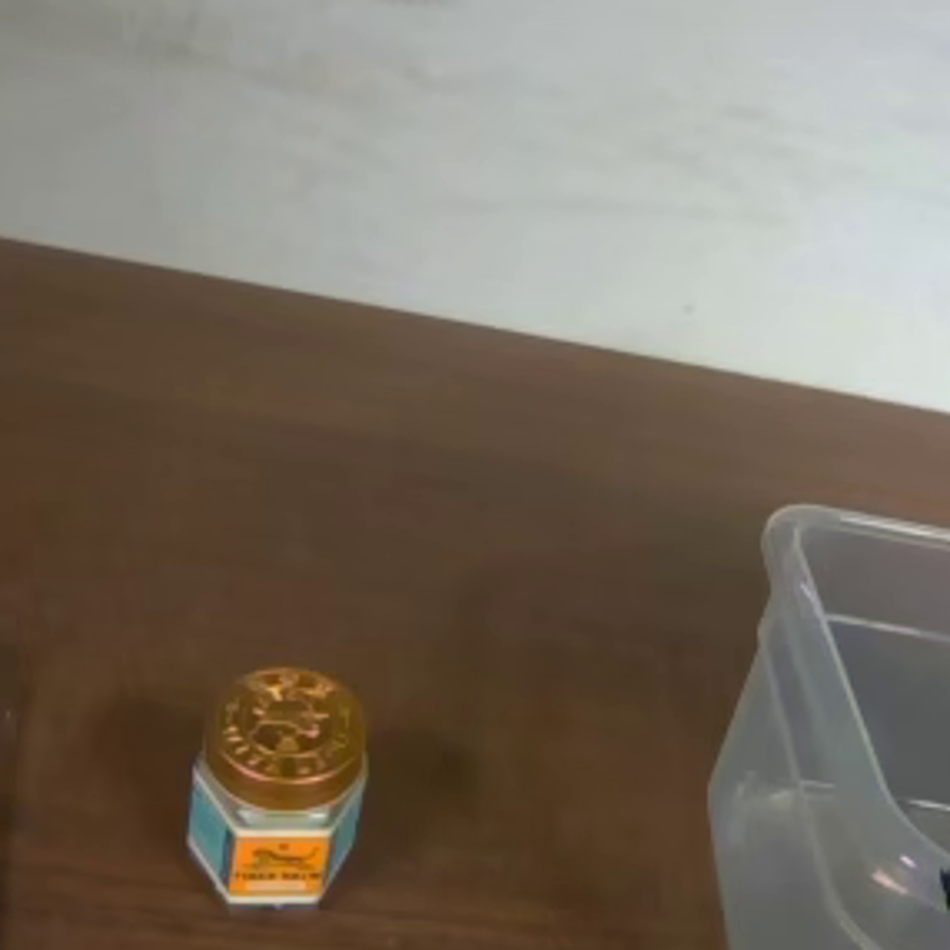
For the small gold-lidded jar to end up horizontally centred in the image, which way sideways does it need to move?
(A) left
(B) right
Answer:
B
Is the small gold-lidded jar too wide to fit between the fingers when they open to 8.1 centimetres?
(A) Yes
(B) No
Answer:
B
